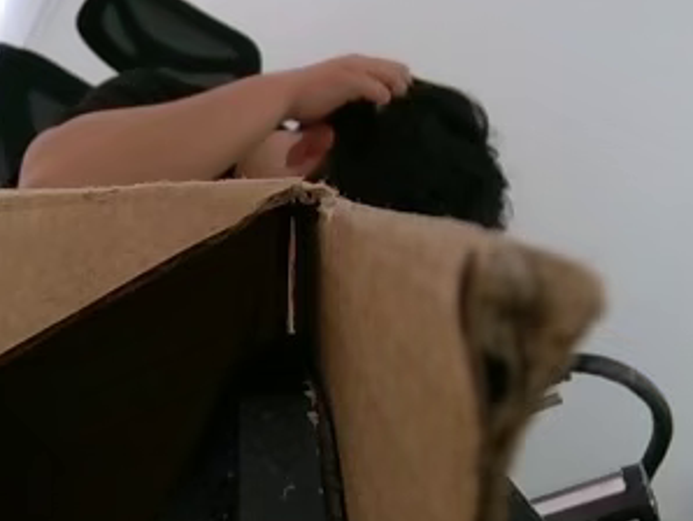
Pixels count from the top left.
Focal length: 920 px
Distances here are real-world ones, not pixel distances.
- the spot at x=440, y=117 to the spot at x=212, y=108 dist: 23.0 cm
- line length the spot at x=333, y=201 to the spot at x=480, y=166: 88.6 cm
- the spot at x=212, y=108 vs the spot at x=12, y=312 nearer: the spot at x=12, y=312
